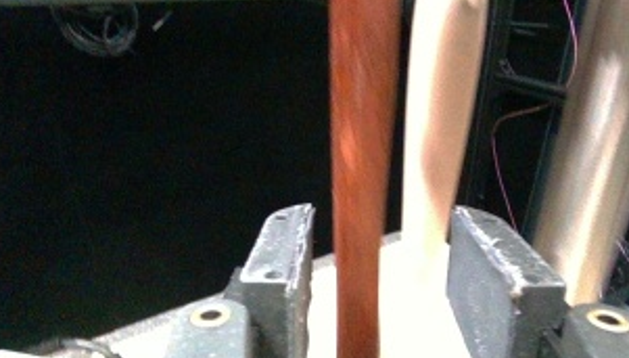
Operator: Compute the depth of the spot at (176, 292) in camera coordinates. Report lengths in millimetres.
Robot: 1205mm
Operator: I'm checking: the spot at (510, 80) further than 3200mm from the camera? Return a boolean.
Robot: false
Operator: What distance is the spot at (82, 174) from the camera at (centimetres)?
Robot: 100.2cm
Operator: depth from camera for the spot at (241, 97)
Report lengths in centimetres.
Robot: 111.0cm
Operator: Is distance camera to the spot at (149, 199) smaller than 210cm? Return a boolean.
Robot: true
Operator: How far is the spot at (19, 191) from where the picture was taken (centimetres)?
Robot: 95.6cm
